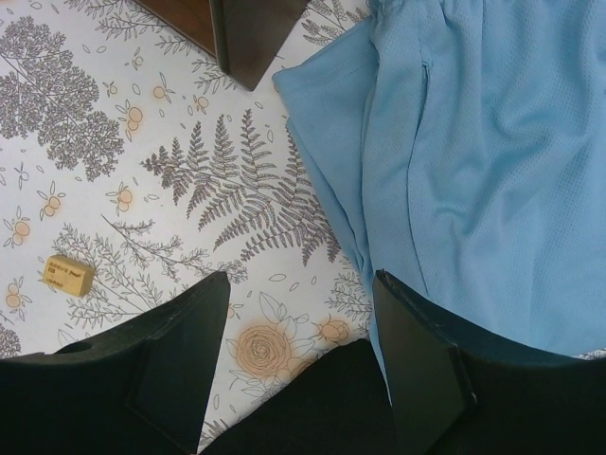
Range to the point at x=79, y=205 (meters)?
approximately 0.282m
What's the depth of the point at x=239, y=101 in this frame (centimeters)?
approximately 25.6cm
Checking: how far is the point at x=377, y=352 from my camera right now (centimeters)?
approximately 24.5cm
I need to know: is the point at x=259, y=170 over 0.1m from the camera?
yes
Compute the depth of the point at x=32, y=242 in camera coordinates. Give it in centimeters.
approximately 29.1cm
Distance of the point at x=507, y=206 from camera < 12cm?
no
